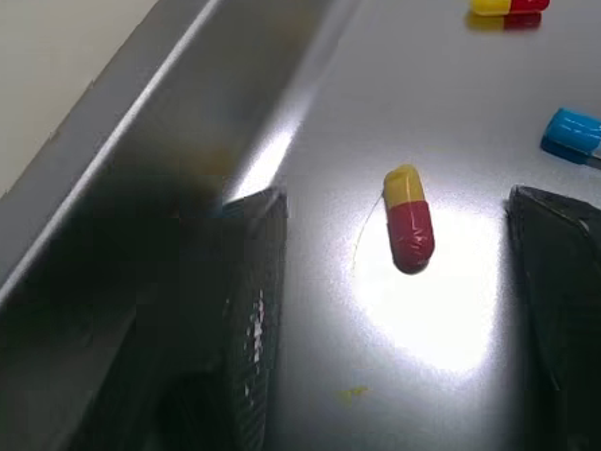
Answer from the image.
[INFO] the red-yellow capsule at <410, 224> depth estimate: 10 cm
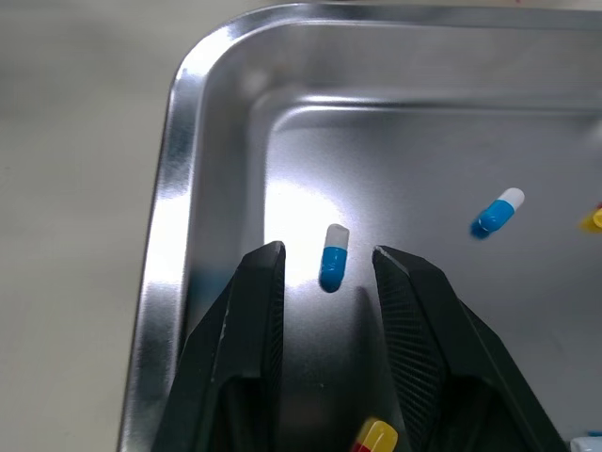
[INFO] the blue-white capsule at <337, 234> depth estimate: 13 cm
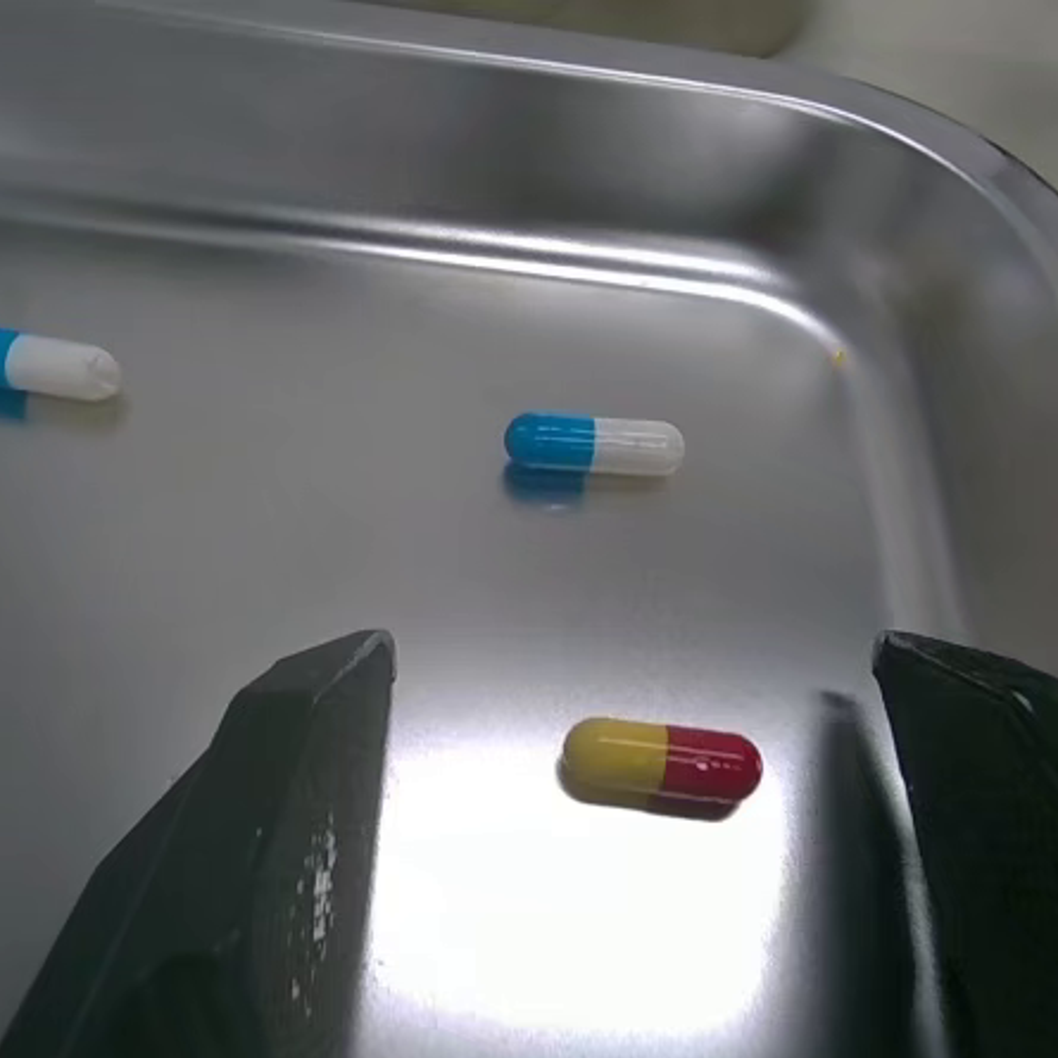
[INFO] the blue-white capsule at <559, 441> depth estimate: 12 cm
